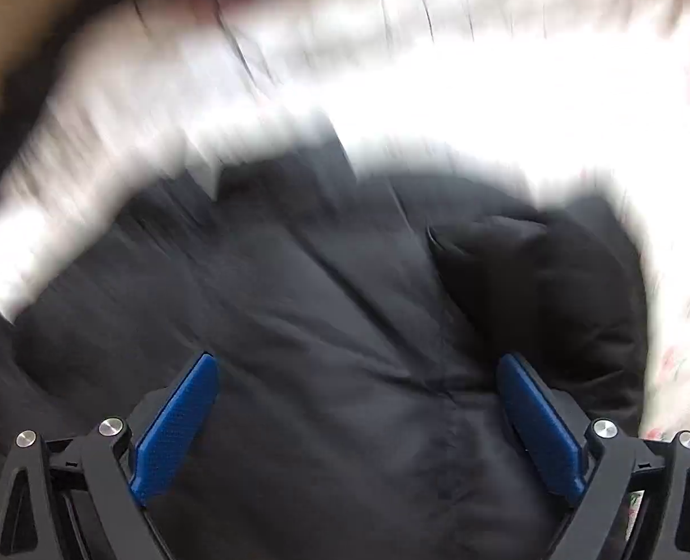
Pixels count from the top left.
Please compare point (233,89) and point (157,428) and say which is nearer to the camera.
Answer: Point (157,428)
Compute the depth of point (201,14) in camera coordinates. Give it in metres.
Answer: 0.459 meters
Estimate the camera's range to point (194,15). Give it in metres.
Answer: 0.456 meters
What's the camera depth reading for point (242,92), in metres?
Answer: 0.408 meters
